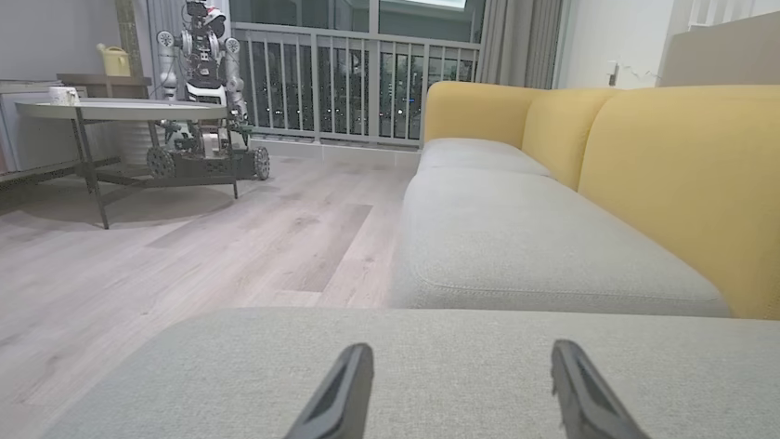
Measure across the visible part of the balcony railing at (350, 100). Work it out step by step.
Actual size ~ 83.0 cm
Edge pixels: (347, 140), (357, 32)
Size in the image = sqrt((357 - 347)**2 + (140 - 32)**2) = 108 px
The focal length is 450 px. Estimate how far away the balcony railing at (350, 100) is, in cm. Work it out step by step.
Distance = focal length * actual size / size in the image = 450 * 83.0 / 108 = 345.8 cm
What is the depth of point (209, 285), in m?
1.405
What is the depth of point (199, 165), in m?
2.535
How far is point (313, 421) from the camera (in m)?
0.078
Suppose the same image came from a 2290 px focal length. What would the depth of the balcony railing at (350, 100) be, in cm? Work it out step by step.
Distance = focal length * actual size / size in the image = 2290 * 83.0 / 108 = 1759.9 cm
